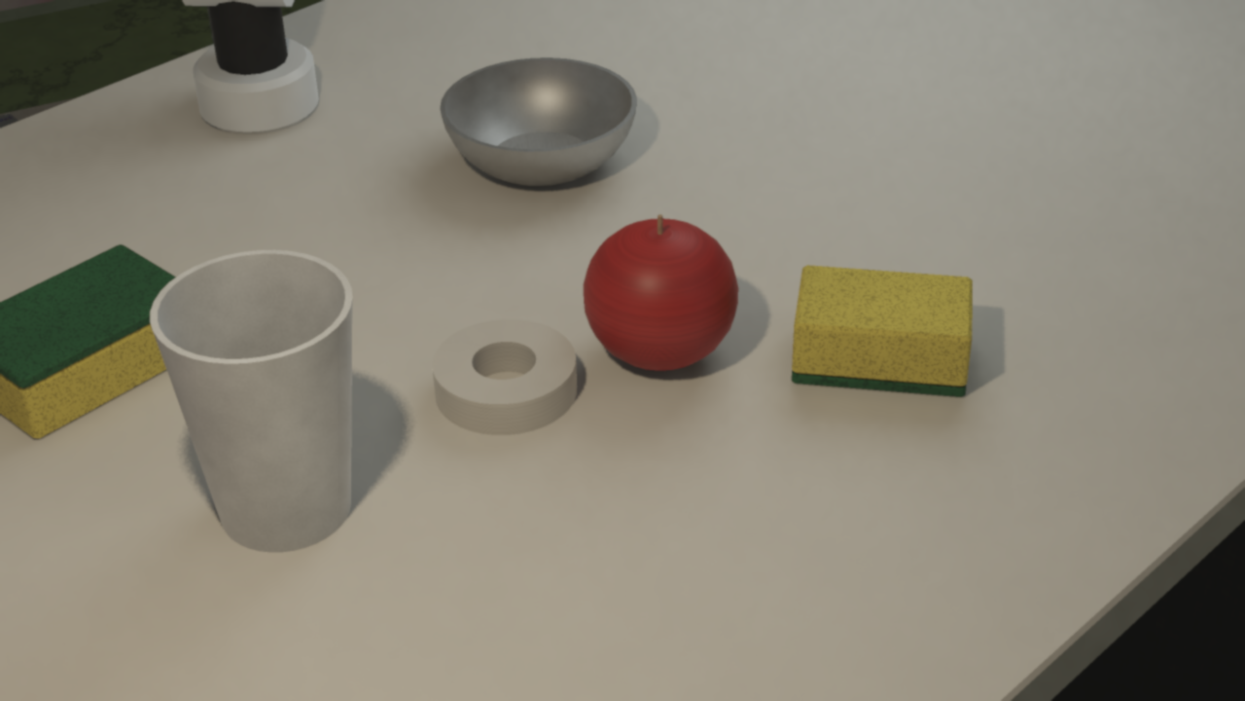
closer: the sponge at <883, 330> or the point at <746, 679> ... the point at <746, 679>
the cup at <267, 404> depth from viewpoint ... 0.75 metres
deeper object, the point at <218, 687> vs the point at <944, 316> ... the point at <944, 316>
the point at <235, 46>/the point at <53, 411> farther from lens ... the point at <235, 46>
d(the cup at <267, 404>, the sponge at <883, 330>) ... 0.31 metres
